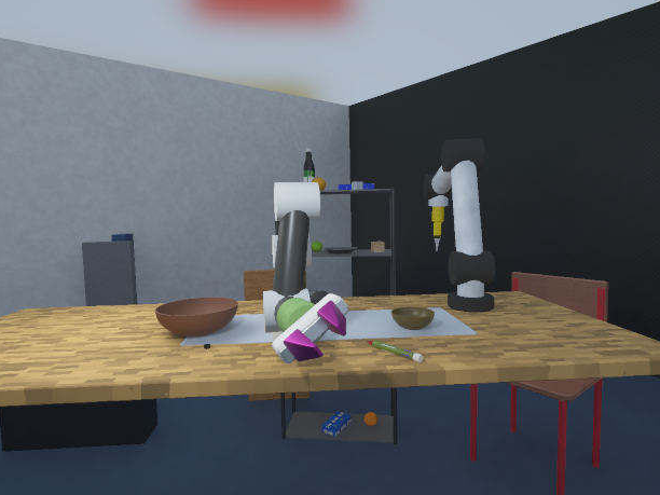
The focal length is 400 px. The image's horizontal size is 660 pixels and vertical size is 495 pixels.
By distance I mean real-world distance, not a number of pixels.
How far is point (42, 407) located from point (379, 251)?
1887 mm

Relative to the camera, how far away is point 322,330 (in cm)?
52.4

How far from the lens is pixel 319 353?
0.458m

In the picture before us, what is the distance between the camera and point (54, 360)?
0.766 m

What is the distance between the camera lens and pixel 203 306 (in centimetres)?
101.7

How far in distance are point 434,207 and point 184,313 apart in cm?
96.1

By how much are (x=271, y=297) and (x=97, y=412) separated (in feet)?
6.270

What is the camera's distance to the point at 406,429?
216.9cm

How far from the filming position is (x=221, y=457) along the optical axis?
1.945 metres

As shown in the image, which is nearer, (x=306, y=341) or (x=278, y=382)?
(x=306, y=341)

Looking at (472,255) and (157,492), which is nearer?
(472,255)

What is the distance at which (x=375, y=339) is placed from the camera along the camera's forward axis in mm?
861

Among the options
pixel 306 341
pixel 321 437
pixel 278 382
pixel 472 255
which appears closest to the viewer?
pixel 306 341

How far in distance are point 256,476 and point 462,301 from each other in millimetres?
1339

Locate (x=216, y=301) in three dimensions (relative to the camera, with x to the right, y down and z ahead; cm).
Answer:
(-29.1, 13.9, 101.9)

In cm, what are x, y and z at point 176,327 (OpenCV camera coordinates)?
(-33.0, 17.2, 85.4)

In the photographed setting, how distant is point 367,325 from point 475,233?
1.326 ft

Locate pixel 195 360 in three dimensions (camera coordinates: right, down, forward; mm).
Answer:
(-254, 215, 753)

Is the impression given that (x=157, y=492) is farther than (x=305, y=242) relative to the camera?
Yes

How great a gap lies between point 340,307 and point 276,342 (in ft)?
0.315

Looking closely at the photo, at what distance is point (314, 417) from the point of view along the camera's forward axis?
2.293 meters

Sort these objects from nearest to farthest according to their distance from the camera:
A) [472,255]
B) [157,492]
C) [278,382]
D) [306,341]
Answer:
[306,341] < [278,382] < [472,255] < [157,492]

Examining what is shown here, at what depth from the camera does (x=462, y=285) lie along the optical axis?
1.102 m
